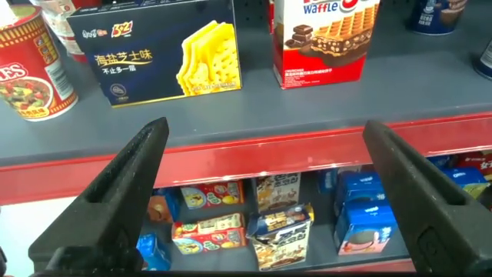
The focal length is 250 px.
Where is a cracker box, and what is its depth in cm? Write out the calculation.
Pixel: (157, 45)
Edge pixels: (87, 59), (235, 39)
Span in the image = √((235 - 87)² + (59 - 39)²) = 149 px
Physical span ≈ 15.9 cm
Distance from the camera = focal length · physical span / span in the image = 250 · 15.9 / 149 = 26.7 cm
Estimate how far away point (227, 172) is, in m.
0.262
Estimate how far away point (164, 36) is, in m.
0.258
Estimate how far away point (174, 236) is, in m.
0.540
